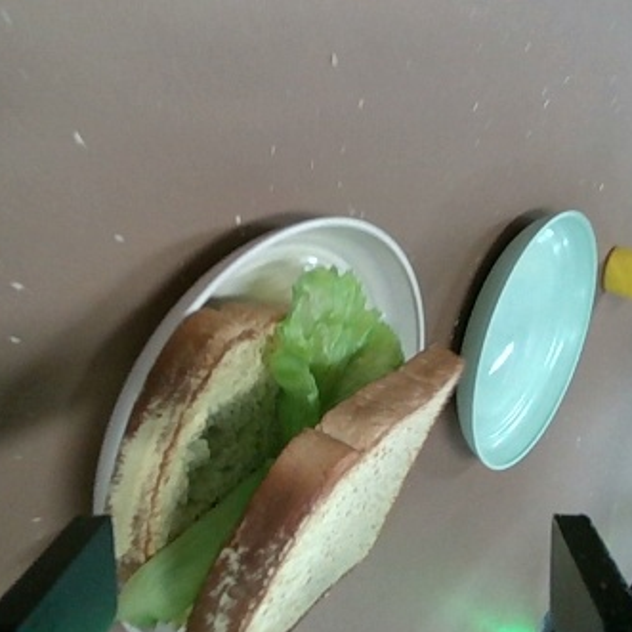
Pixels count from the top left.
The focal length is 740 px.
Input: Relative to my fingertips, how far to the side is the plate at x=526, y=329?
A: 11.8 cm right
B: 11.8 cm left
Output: A
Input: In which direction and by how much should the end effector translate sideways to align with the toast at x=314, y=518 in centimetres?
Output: 1.0 cm left
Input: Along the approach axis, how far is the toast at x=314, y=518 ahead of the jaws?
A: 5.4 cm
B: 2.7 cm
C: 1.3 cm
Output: A
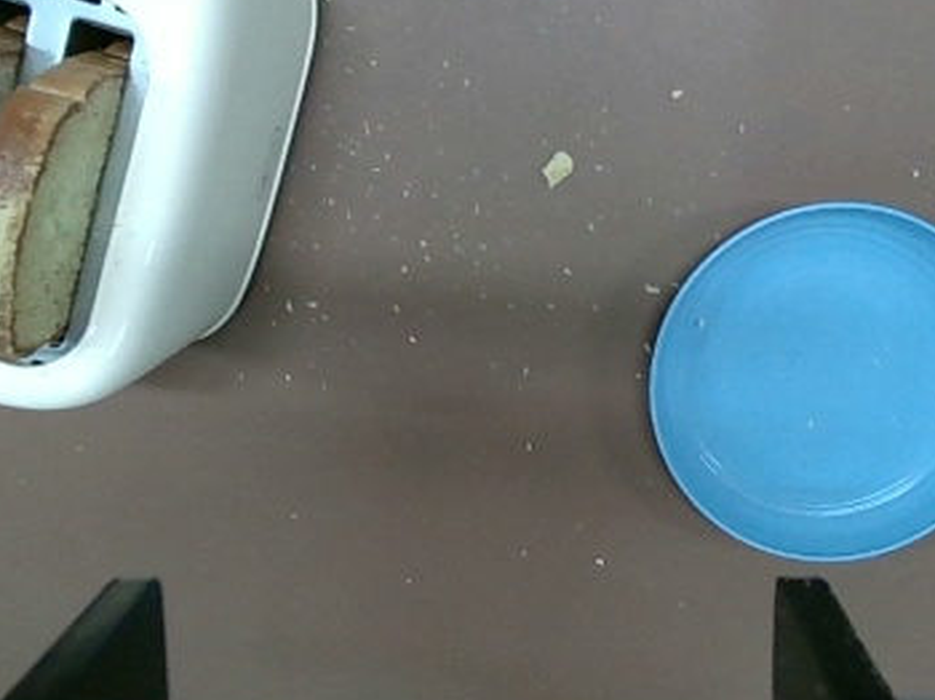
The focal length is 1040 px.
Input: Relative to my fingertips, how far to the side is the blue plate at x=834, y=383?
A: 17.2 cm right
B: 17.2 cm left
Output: A
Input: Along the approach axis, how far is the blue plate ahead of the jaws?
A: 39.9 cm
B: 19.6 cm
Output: A
